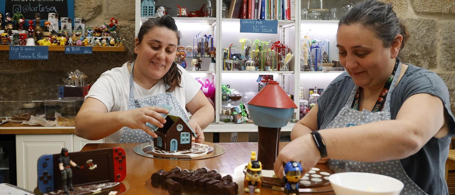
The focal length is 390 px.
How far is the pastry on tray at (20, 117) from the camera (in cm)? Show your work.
Edge pixels: (11, 116), (30, 117)
Actual size ≈ 14.6 cm
Size in pixels = √((30 - 11)² + (117 - 116)²) = 19 px
Depth = focal length · actual size / size in pixels = 390 · 14.6 / 19 = 299.7 cm
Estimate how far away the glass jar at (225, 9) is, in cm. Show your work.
Edge pixels: (223, 0), (222, 18)
Actual size ≈ 15.3 cm
Size in pixels = √((223 - 222)² + (18 - 0)²) = 18 px
Depth = focal length · actual size / size in pixels = 390 · 15.3 / 18 = 331.5 cm
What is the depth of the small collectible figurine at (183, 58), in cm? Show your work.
Edge pixels: (182, 50), (183, 68)
Actual size ≈ 14.5 cm
Size in pixels = √((183 - 182)² + (68 - 50)²) = 18 px
Depth = focal length · actual size / size in pixels = 390 · 14.5 / 18 = 314.2 cm
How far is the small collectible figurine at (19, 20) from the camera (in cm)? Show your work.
Edge pixels: (15, 10), (22, 29)
Actual size ≈ 16.9 cm
Size in pixels = √((22 - 15)² + (29 - 10)²) = 20 px
Depth = focal length · actual size / size in pixels = 390 · 16.9 / 20 = 329.5 cm
